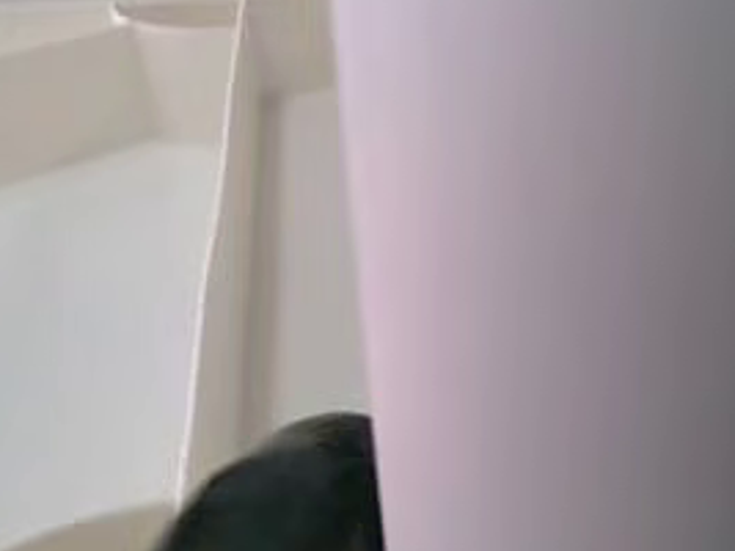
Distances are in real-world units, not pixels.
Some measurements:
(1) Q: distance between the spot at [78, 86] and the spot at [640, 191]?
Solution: Estimated: 290 mm.
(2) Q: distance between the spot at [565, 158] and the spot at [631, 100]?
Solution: Estimated: 4 mm.
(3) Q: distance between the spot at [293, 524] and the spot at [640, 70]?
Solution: Estimated: 38 mm.
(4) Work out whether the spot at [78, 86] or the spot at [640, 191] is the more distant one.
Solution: the spot at [78, 86]
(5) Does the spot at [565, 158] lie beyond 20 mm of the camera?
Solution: Yes.
